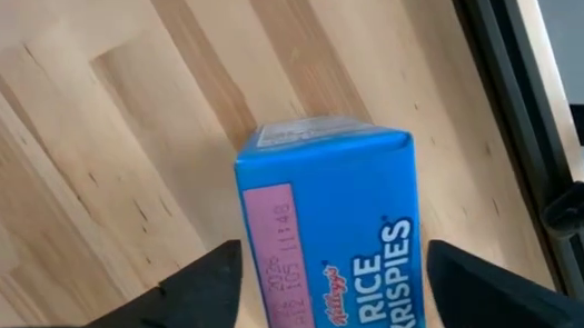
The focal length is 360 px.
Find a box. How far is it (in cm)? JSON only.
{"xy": [326, 175], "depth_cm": 8.7}
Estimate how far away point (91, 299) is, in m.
0.22
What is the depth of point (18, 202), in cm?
19.9
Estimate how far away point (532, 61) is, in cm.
19.8
